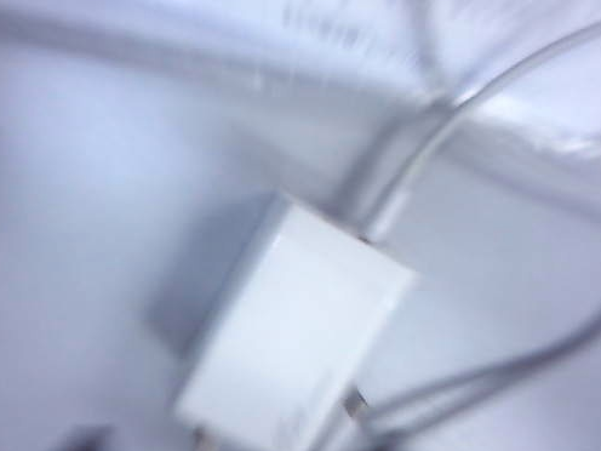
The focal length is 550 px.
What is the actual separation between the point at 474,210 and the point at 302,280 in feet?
0.221

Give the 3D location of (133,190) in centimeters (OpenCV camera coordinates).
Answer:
(-5.0, -1.0, 16.5)

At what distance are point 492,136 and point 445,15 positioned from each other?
0.040 m

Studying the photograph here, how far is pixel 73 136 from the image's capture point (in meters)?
0.159

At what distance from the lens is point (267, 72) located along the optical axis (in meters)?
0.157

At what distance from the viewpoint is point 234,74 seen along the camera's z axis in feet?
0.515

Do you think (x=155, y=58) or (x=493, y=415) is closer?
(x=155, y=58)

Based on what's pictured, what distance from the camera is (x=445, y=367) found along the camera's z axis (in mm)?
190

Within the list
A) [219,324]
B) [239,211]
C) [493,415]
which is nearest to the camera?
[219,324]

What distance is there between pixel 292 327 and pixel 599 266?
11.0 cm

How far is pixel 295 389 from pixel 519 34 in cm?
11.9

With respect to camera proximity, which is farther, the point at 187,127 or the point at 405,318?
the point at 405,318

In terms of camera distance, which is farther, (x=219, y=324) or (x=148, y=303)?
(x=148, y=303)

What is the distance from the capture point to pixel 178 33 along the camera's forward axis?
0.495 feet

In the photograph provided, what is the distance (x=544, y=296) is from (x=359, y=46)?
10.4 centimetres

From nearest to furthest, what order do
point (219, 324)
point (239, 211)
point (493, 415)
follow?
point (219, 324) → point (239, 211) → point (493, 415)

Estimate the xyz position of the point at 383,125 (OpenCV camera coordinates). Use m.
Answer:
(0.025, -0.030, 0.166)

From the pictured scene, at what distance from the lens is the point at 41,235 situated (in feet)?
0.543

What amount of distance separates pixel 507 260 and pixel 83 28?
5.80 inches

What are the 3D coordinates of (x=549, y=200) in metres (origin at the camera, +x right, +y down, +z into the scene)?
(0.080, -0.008, 0.180)

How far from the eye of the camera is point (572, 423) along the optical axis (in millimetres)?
200

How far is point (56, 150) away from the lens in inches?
6.30

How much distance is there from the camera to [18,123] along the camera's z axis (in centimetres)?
15.7
